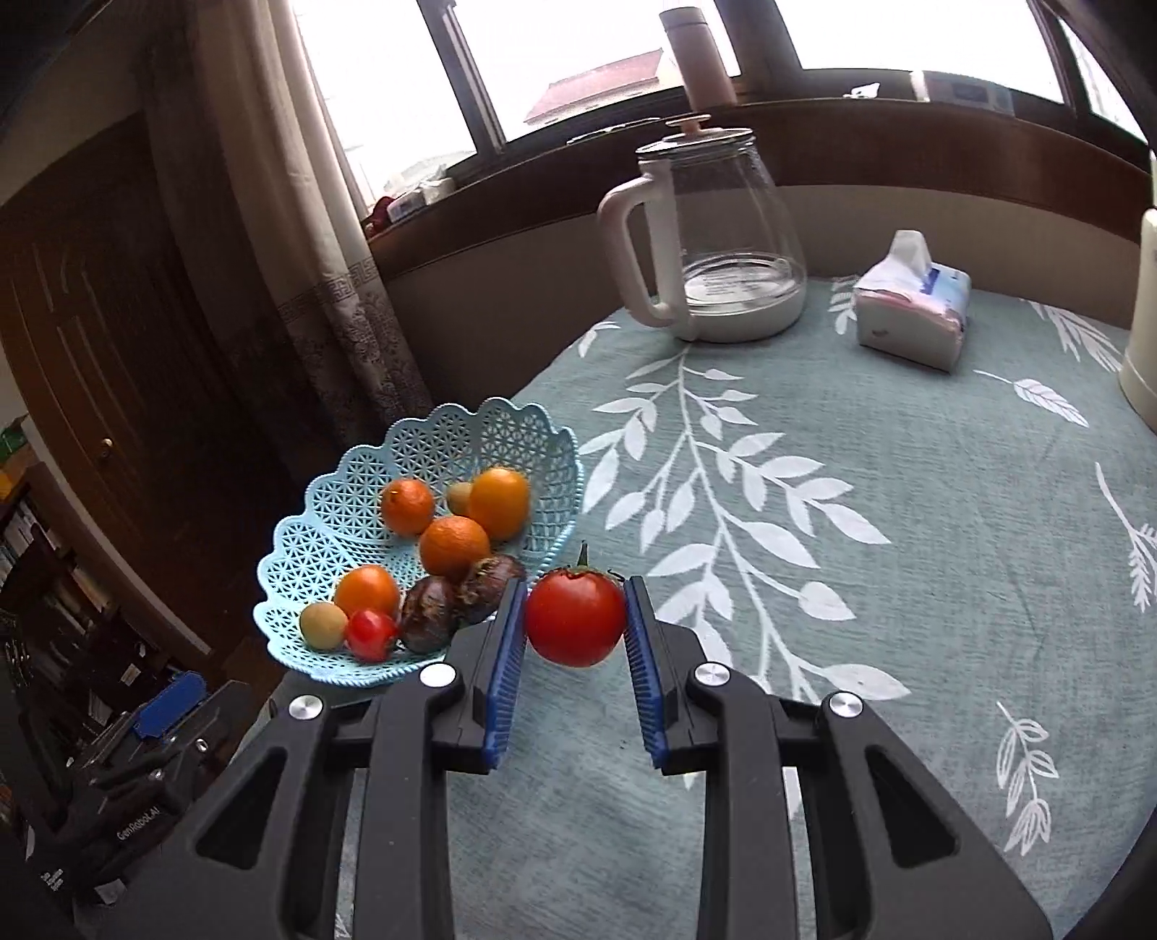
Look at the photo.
the red tomato width, estimated (m):
0.031
the tissue pack depth from viewpoint (m):
0.251
the leaf-patterned tablecloth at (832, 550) to the tissue pack at (912, 304) straight line (m):
0.221
farthest of the red tomato and the leaf-patterned tablecloth:
leaf-patterned tablecloth
